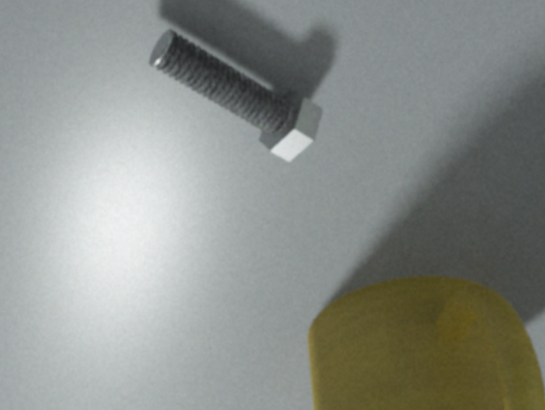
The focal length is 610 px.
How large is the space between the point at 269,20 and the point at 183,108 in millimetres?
34

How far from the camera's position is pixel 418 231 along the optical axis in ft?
0.66

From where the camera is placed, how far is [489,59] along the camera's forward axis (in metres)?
0.15

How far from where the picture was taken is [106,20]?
0.456 feet

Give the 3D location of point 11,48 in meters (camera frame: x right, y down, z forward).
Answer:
(-0.063, -0.038, 0.143)

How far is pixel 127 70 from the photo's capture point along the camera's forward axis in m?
0.15

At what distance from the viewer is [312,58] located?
149 mm

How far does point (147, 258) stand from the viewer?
0.683 feet

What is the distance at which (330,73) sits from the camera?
0.15m

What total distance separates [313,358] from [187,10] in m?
0.14

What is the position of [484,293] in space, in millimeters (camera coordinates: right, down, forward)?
(61, 25, 181)

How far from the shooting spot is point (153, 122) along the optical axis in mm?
163
